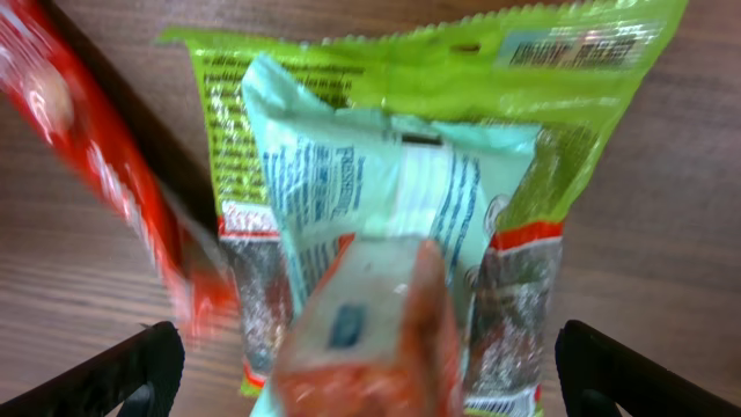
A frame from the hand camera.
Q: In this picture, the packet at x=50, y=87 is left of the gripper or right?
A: Left
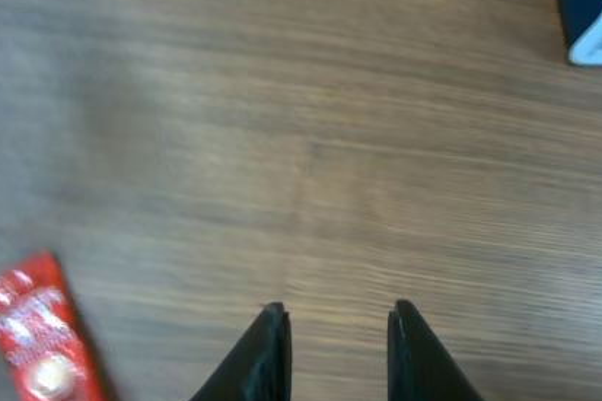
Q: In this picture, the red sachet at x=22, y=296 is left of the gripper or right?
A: Left
